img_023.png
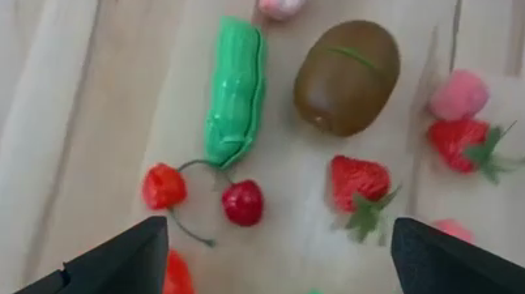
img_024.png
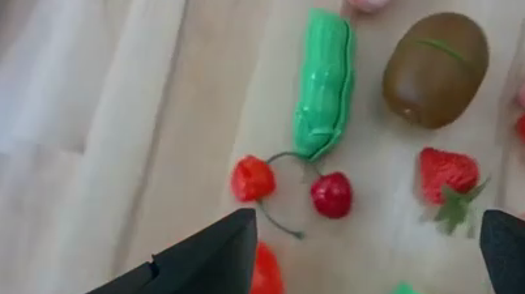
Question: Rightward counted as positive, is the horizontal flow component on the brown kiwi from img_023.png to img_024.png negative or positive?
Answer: Positive.

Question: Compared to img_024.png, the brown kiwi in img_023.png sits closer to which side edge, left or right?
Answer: Left.

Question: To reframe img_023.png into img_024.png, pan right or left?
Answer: Left.

